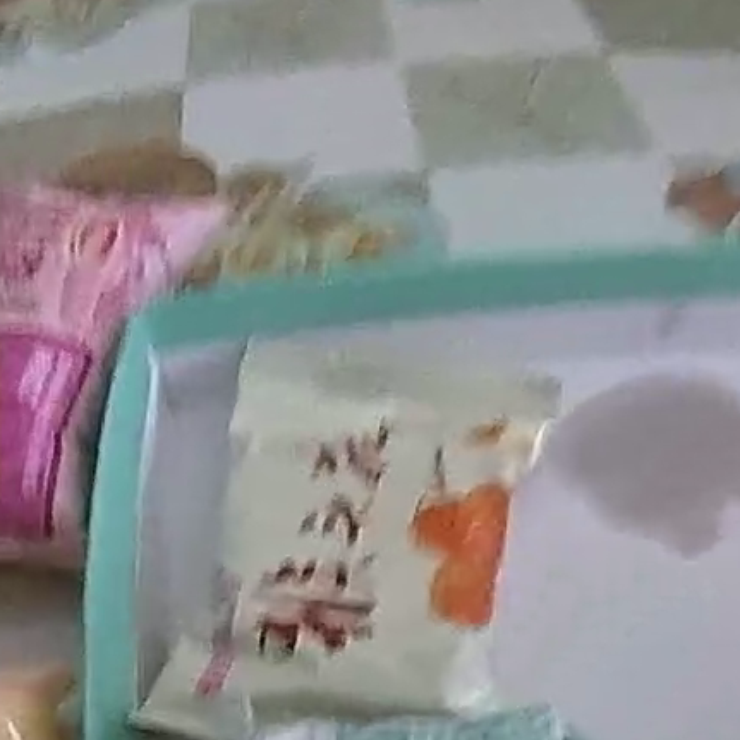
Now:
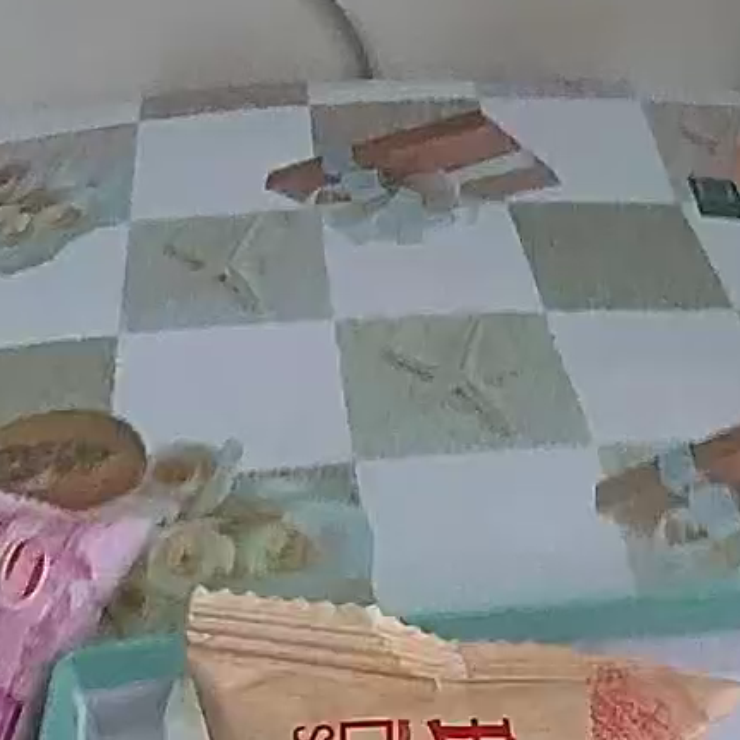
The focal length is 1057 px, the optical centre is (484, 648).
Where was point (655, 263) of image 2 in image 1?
[711, 18]
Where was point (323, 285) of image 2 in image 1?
[385, 38]
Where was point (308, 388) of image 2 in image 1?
[375, 117]
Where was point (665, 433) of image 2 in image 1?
[731, 150]
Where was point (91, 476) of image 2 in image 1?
[162, 198]
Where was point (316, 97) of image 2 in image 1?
out of view
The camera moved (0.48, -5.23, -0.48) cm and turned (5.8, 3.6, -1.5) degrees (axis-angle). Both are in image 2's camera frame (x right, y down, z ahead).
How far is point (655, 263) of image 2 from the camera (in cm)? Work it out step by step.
In image 1: (711, 18)
Lens distortion: too large to triangulate
Estimated depth ≈ 34.8 cm
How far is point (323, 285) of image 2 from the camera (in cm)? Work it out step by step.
In image 1: (385, 38)
Lens distortion: too large to triangulate
Estimated depth ≈ 32.3 cm
